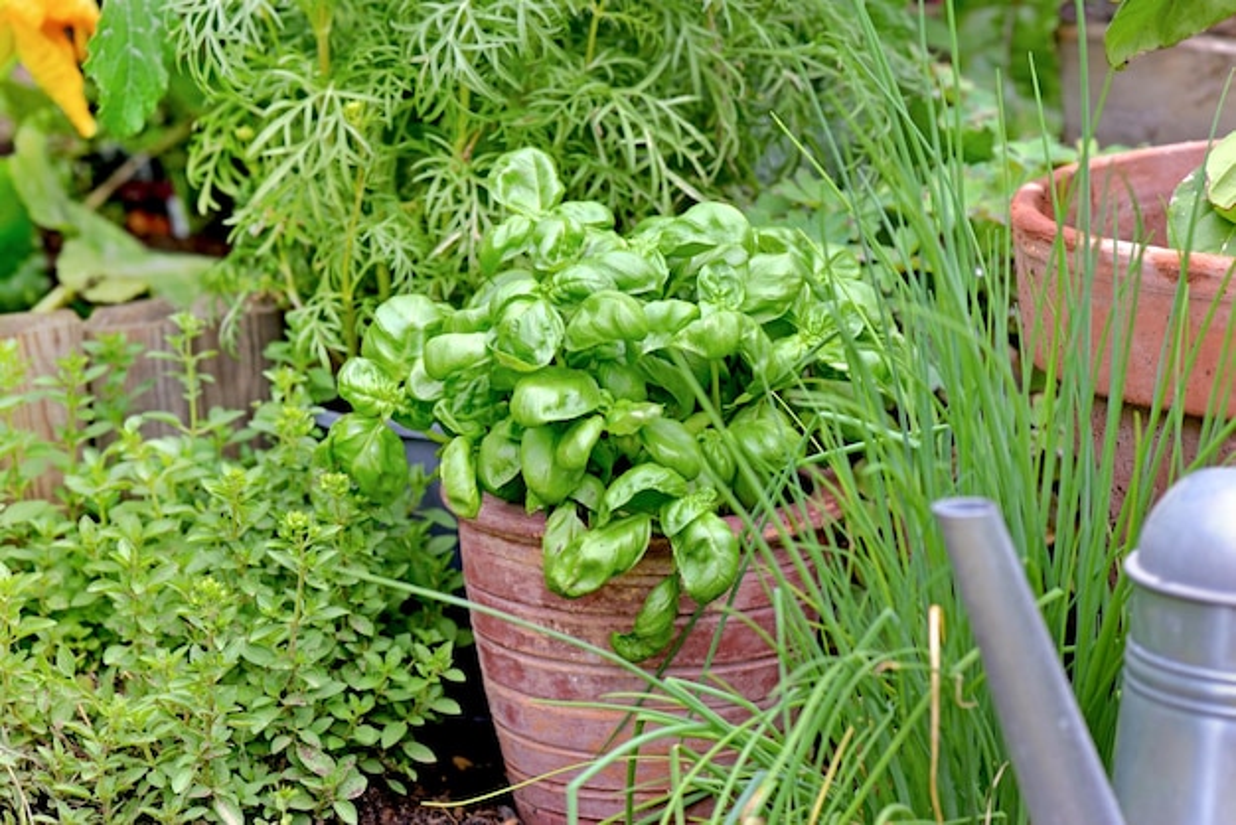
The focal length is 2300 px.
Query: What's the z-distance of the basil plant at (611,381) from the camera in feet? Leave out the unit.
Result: 4.2
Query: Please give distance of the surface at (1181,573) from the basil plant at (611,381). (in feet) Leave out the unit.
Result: 1.3
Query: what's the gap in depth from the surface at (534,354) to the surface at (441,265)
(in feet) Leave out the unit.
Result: 1.1
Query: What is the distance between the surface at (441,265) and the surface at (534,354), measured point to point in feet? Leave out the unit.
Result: 1.2
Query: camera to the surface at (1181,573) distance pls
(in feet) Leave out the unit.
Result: 3.1
